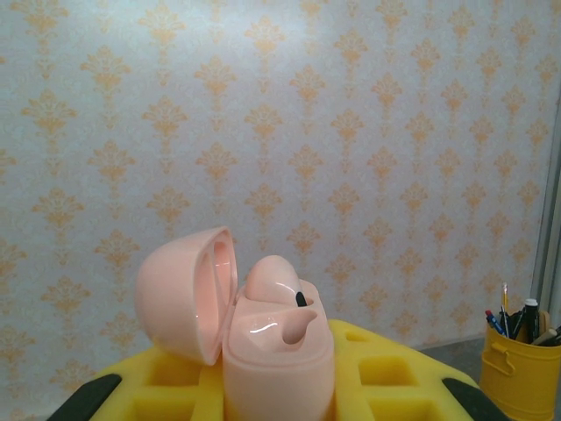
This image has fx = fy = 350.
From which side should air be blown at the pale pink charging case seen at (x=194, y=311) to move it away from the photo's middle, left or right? right
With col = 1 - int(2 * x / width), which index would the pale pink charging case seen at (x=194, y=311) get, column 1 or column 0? column 1
